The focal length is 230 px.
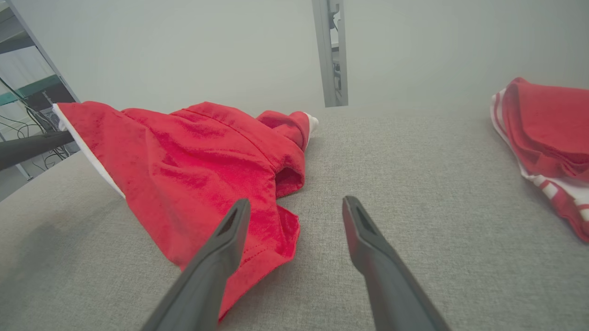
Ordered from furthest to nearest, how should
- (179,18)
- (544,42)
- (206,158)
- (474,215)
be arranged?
(179,18)
(544,42)
(206,158)
(474,215)

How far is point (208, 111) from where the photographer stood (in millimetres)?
242

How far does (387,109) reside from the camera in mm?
358

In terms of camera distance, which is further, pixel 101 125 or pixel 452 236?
pixel 101 125

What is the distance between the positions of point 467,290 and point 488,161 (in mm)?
136

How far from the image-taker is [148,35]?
0.698 meters

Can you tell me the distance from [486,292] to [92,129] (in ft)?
1.157

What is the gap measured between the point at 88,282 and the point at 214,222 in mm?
149

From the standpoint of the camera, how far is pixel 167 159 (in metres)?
0.203

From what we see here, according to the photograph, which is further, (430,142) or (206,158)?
(430,142)

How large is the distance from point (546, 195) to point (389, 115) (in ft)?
0.666

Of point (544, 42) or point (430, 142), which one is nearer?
point (430, 142)

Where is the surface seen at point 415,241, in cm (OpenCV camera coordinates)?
(8.7, 5.4, 16.0)

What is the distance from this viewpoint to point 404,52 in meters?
0.590

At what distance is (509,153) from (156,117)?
0.351 m

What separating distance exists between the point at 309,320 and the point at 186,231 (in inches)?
4.06

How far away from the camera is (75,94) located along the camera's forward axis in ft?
2.877

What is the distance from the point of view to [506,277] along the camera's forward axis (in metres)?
0.131

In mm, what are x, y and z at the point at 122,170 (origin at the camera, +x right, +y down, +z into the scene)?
(-164, 5, 216)

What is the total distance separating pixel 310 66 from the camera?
2.155 ft

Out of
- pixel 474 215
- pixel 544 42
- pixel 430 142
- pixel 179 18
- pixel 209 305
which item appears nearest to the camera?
pixel 209 305

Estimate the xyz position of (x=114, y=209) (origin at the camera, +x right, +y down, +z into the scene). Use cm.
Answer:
(-22.1, 5.4, 27.3)

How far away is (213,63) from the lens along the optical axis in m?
0.708
